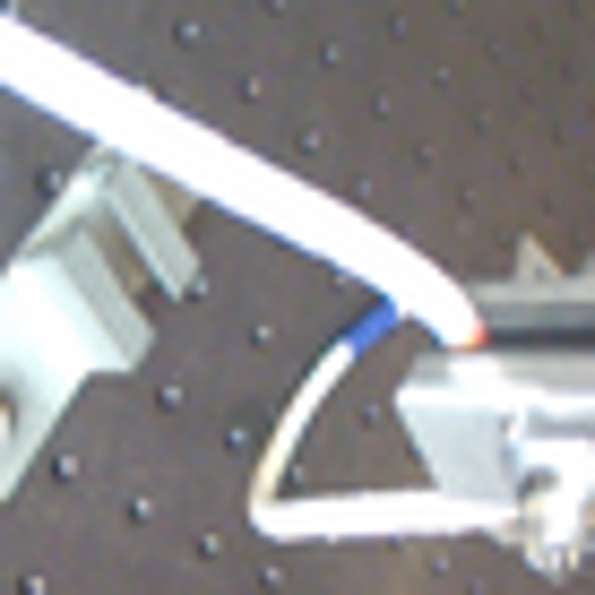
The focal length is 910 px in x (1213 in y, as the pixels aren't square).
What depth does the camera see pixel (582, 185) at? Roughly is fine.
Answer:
0.39 m
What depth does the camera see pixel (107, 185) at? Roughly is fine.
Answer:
0.21 m
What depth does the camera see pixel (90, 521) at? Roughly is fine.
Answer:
0.23 m
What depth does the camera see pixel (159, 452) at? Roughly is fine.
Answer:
0.25 m
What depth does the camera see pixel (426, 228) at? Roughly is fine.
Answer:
0.32 m
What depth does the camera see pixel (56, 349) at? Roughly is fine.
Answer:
0.22 m
